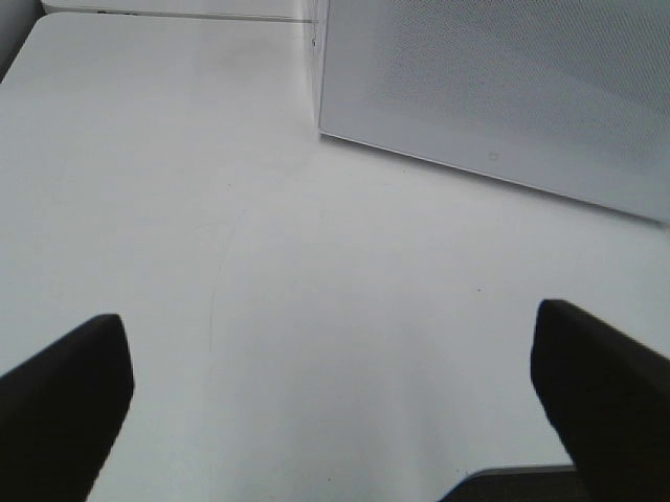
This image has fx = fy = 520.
1. How much more must the gripper move forward for its fingers to be level with the microwave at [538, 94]?
32.3 cm
2. does the gripper need to shift left to line up with the microwave
Write 1 for yes and 0 for no.
0
